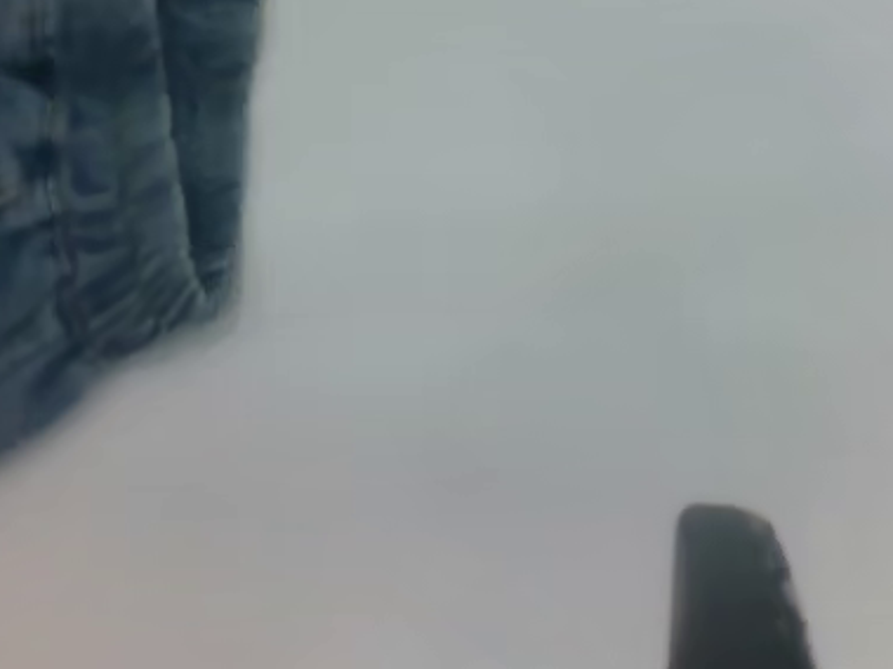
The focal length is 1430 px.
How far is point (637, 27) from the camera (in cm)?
49.8
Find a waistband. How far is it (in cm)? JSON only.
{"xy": [201, 111], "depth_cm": 49.0}
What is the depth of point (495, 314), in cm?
44.7
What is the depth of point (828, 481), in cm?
41.1
